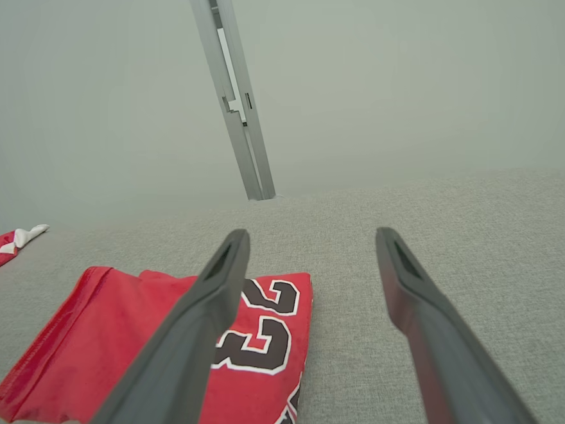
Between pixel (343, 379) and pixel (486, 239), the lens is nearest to pixel (343, 379).
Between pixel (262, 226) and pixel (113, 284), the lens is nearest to pixel (113, 284).
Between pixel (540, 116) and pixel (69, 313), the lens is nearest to pixel (69, 313).
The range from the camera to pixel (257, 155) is 80.0 cm.
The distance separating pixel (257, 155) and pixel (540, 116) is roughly 65.8 cm.
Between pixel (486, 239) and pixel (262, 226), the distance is 26.1 cm.
